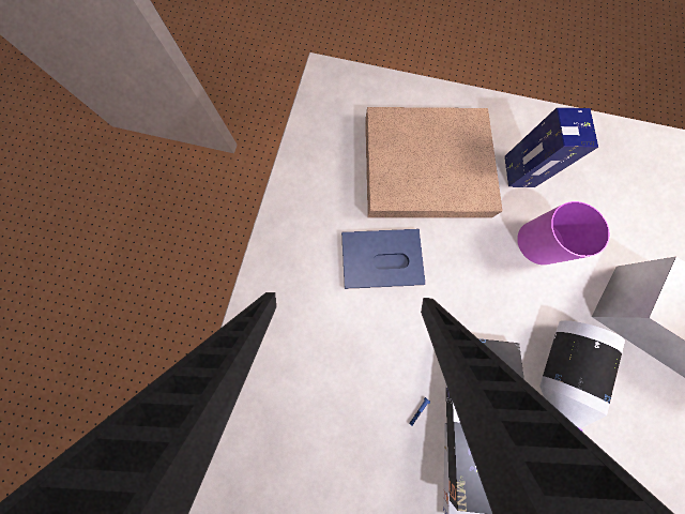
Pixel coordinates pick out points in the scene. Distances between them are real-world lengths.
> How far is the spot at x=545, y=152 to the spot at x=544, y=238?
10 centimetres.
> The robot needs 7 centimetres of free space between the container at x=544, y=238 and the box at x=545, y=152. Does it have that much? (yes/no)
No.
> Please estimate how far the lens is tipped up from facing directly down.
12°.
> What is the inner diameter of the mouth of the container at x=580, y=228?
7 centimetres.
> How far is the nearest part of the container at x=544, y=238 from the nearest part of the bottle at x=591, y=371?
7 centimetres.
